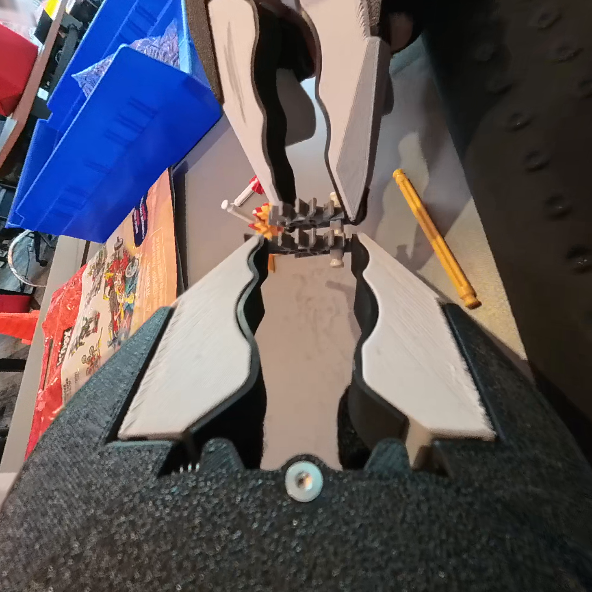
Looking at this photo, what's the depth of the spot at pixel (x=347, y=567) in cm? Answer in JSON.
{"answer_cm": 5}
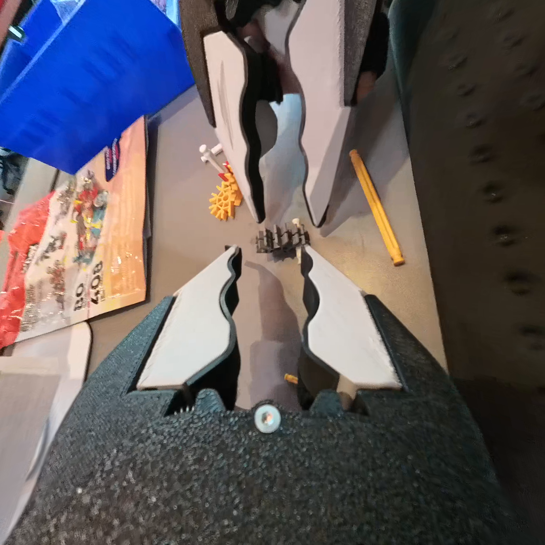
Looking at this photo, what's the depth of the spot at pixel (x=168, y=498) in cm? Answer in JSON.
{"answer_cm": 4}
